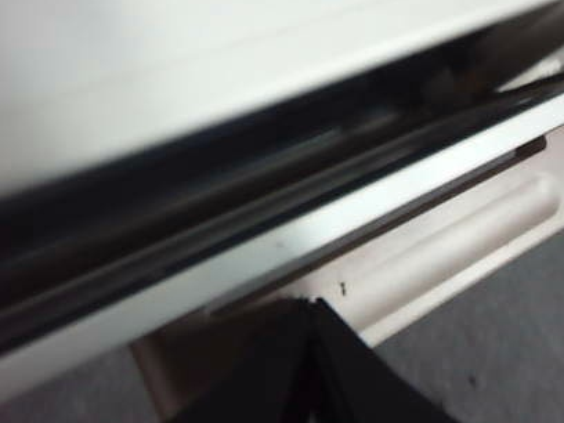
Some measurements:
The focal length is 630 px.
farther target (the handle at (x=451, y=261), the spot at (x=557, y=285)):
the spot at (x=557, y=285)
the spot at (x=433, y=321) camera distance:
35.0 centimeters
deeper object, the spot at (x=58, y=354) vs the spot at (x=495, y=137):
the spot at (x=495, y=137)
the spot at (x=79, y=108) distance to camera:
11.2 centimeters
